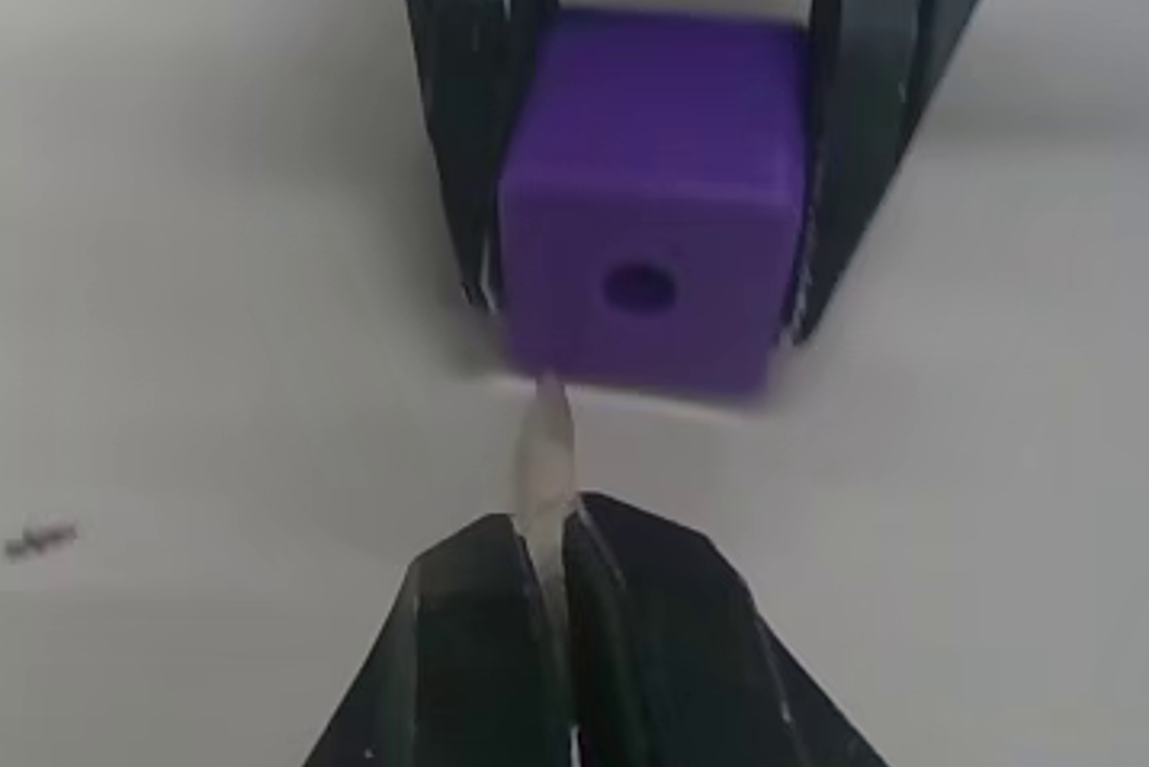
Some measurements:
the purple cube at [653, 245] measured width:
0.03 m
